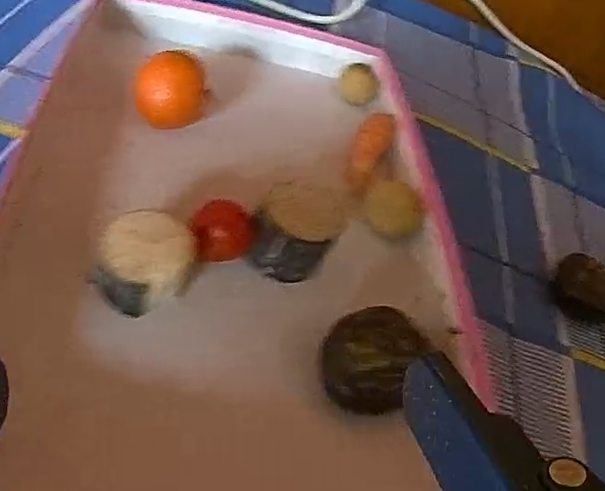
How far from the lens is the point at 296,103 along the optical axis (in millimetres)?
319

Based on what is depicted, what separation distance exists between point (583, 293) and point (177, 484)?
0.773 feet

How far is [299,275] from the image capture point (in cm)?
23.1

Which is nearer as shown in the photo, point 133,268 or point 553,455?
point 133,268

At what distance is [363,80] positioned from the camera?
0.328 meters

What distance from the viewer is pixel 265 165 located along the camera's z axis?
275mm

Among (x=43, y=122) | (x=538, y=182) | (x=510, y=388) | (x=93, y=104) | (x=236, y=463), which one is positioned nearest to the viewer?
(x=236, y=463)

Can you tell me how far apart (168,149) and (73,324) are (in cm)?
10.8

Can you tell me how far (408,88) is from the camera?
0.388m

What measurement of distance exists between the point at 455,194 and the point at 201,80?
0.550ft

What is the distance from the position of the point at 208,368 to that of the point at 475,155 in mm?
251

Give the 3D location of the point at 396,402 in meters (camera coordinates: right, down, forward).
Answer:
(0.035, 0.057, 0.194)

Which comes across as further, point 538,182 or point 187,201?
point 538,182

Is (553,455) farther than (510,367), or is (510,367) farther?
(510,367)

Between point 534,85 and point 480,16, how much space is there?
0.098 m

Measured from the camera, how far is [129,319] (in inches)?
7.72

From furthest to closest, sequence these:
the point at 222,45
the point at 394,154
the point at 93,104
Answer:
the point at 222,45
the point at 394,154
the point at 93,104

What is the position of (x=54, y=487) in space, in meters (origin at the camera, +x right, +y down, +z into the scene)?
(-0.074, 0.079, 0.149)

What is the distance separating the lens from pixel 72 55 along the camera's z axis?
24.9 cm

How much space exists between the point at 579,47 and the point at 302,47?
0.376 m

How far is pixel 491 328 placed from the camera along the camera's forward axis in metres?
0.263

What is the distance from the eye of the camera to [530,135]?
1.360ft

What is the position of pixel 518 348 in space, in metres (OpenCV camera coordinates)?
(0.111, 0.053, 0.262)
